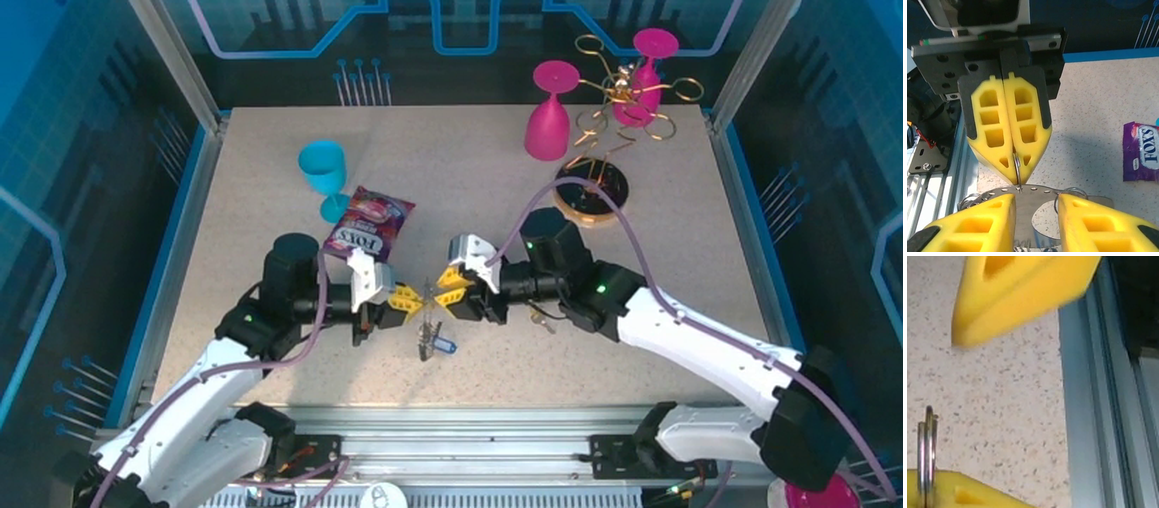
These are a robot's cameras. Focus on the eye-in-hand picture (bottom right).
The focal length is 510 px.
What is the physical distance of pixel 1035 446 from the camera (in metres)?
0.366

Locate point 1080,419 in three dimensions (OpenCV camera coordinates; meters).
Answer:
(0.033, 0.026, 0.393)

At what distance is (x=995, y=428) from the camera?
36.8 centimetres

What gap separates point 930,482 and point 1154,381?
0.363 meters

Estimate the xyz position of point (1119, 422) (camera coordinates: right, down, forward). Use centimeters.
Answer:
(6.1, 2.9, 39.9)

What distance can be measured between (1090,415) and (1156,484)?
6.4cm

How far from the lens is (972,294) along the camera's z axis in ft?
0.278

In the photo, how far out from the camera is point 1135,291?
0.478 m

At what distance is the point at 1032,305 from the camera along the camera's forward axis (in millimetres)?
97

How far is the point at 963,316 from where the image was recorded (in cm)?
8.6

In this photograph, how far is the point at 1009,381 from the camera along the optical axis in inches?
15.71

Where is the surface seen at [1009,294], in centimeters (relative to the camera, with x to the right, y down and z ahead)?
(-0.4, -1.5, 8.7)

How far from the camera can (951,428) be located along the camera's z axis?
36.0 centimetres

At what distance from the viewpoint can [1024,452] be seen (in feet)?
1.180
